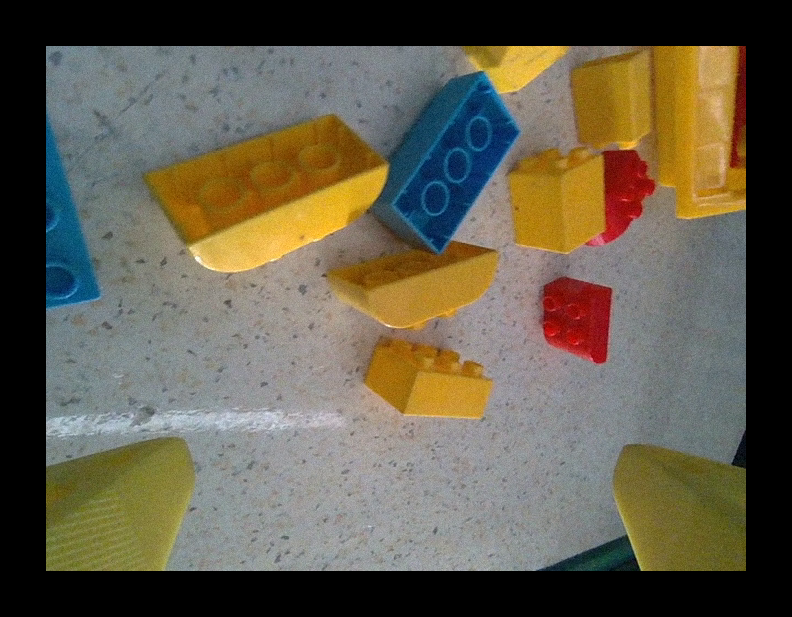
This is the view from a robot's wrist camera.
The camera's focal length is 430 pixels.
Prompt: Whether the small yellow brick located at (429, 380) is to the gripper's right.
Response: Yep

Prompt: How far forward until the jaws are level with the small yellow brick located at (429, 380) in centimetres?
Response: That'd be 7.2 centimetres.

